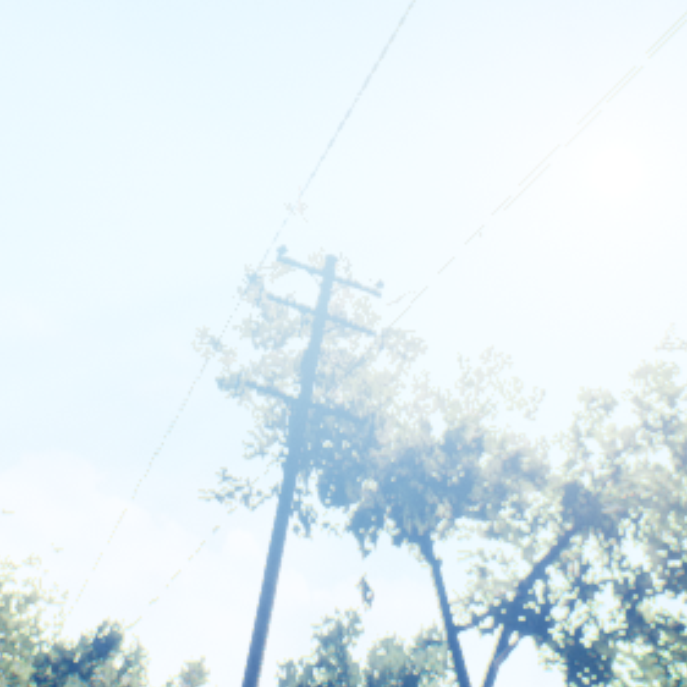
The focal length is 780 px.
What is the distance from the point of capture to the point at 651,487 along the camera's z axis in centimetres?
2307

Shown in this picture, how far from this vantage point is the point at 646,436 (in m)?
24.6

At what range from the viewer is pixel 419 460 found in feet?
77.0

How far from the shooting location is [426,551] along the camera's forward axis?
79.5 feet

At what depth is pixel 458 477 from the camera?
26.1 meters

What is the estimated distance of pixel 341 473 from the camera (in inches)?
833
